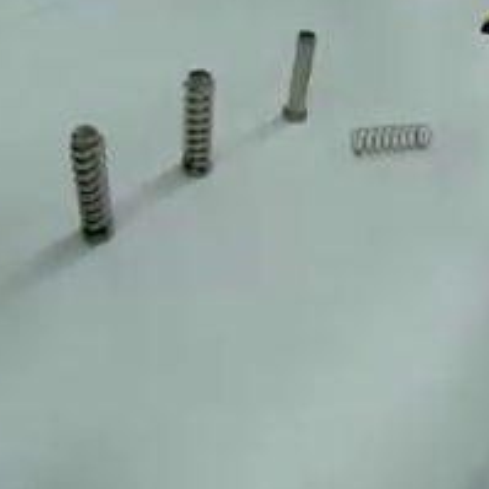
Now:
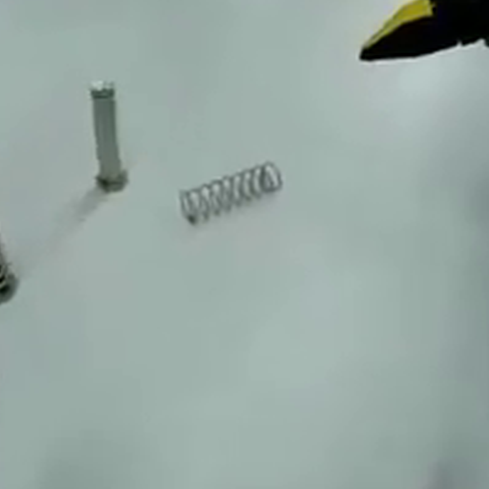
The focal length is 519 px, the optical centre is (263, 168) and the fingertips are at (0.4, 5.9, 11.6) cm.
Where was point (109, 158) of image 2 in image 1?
[298, 94]
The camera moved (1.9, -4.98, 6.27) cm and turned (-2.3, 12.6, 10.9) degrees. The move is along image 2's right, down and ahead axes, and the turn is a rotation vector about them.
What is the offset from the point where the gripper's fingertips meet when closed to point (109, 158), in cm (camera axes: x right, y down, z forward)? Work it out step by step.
Same point in image 1: (298, 94)
Lens distortion: small
With the camera's turn undone = (298, 94) rotated by (2.3, -12.6, -10.9) degrees = (167, 77)
Parallax in y = 77 - 158 = -81 px
Pixels from centre = 77 - 168 = -91 px
Depth = (focal length * move down - pixels from centre * move ahead) / parallax = (519 * (-4.98) - (-91) * 6.27) / (-81) = (-2584.62 - (-570.57)) / (-81) = -2014.05 / (-81) = 24.9 cm
Right of the camera ~ -7.6 cm
Down from the camera ~ -0.5 cm
Offset = (right, down, depth) - fingertips = (-7.6, -0.5, 24.9) - (0.4, 5.9, 11.6) = (-8.0, -6.4, 13.3) cm
Would closing now pinch that exact spot? no
